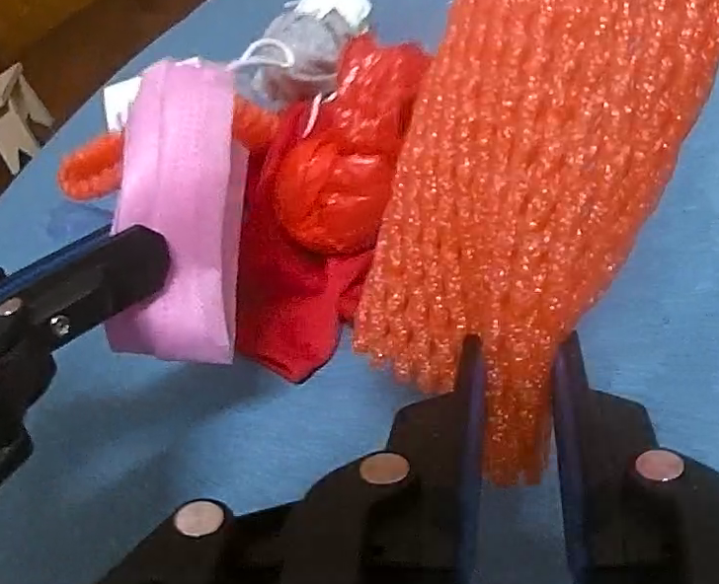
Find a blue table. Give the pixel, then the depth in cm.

x=717, y=232, 20.4 cm

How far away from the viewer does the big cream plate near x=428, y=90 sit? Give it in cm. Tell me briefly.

I can't find the big cream plate in this picture.

